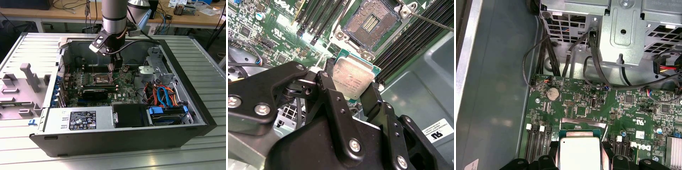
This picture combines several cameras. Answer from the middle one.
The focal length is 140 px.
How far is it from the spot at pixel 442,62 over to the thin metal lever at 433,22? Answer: 0.066 meters
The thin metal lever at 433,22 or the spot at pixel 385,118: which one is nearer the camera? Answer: the spot at pixel 385,118
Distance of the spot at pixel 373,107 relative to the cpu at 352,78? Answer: 0.035 meters
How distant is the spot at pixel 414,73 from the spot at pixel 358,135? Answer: 0.170 meters
